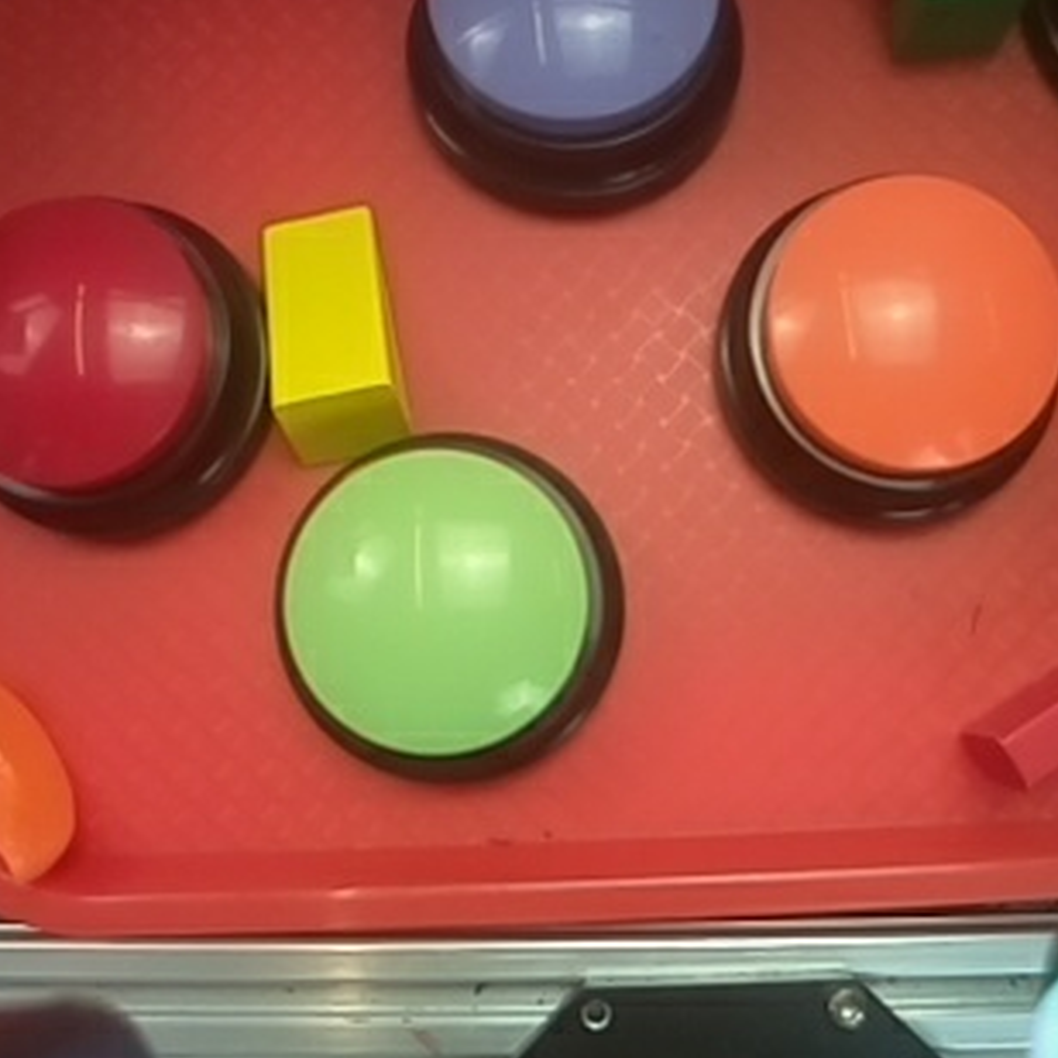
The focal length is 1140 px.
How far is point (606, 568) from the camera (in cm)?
27.4
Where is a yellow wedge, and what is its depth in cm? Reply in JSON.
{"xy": [334, 331], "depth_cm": 27.8}
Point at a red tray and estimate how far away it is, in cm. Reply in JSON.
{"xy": [709, 805], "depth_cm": 29.3}
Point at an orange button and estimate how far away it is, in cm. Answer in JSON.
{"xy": [898, 338], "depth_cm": 26.1}
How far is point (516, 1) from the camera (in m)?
0.262
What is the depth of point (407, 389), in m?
0.295
